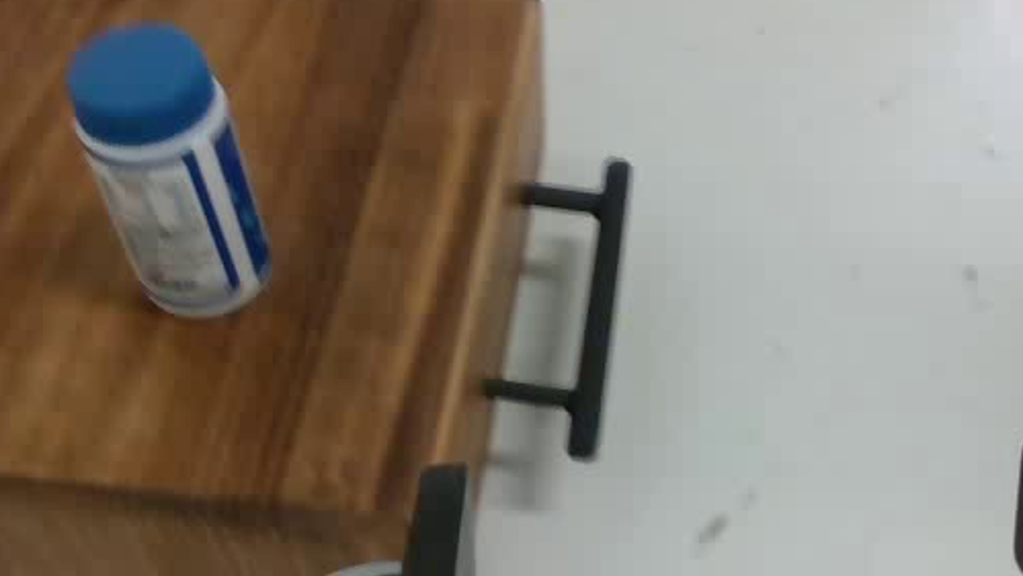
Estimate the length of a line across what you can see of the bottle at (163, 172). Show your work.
True size ≈ 4.8 cm
Edge pixels: (101, 192), (238, 149)
Size in the image = sqrt((238 - 101)^2 + (192 - 149)^2) = 144 px
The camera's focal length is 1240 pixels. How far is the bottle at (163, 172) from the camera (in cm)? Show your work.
Depth = focal length * true size / size in the image = 1240 * 4.8 / 144 = 41.3 cm
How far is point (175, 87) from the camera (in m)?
0.407
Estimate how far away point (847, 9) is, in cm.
82.1
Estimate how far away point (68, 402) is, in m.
0.456
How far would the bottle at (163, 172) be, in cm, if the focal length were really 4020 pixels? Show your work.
Depth = focal length * true size / size in the image = 4020 * 4.8 / 144 = 134.0 cm
